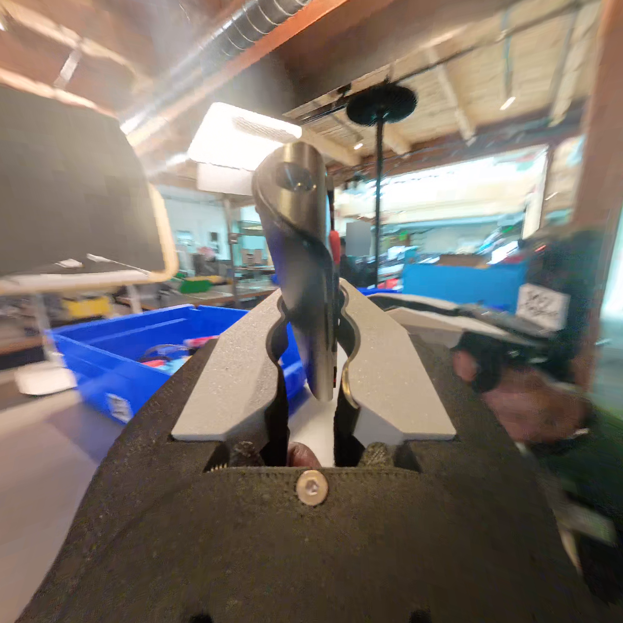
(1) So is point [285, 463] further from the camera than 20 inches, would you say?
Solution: no
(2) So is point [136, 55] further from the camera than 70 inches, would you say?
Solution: yes
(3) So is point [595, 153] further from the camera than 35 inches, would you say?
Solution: yes
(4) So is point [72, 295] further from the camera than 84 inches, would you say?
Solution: no
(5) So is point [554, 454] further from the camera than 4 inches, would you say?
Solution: yes
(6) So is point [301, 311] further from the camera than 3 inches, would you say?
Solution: yes
